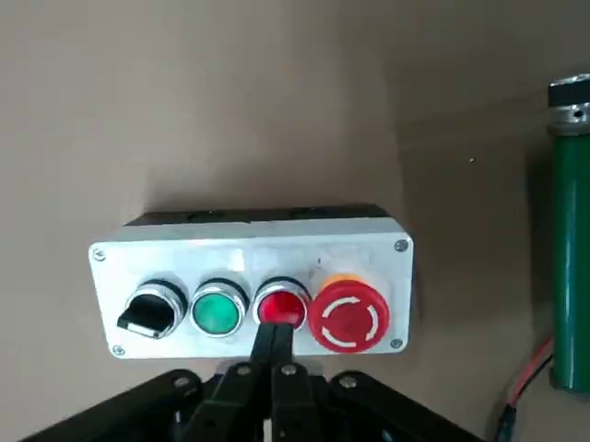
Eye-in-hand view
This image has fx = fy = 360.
Input: Does the point at (x=389, y=238) lie farther from the camera than the point at (x=482, y=284)? (yes/no)
Output: no
Input: Can you measure the control box near (x=249, y=285) to the point at (x=482, y=284)?
Output: 18 centimeters
Input: Which one is less deep in the scene, the point at (x=442, y=47) or the control box near (x=249, y=285)?
Output: the control box near (x=249, y=285)
Input: How far is the point at (x=407, y=169) from where the picture was taken?
Output: 24 centimeters
Input: Less than 10 centimeters from the camera: is that where the point at (x=492, y=122) is? (yes/no)
Output: no
